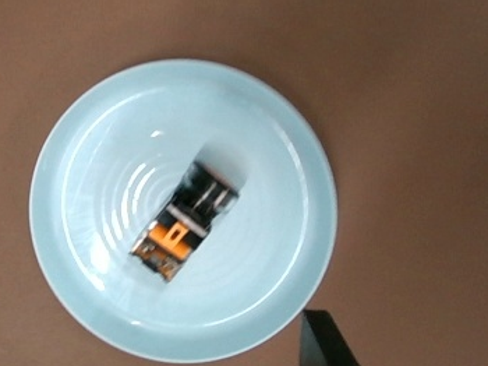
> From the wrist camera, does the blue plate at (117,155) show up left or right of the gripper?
Left
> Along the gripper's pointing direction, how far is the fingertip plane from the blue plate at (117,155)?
17.6 cm
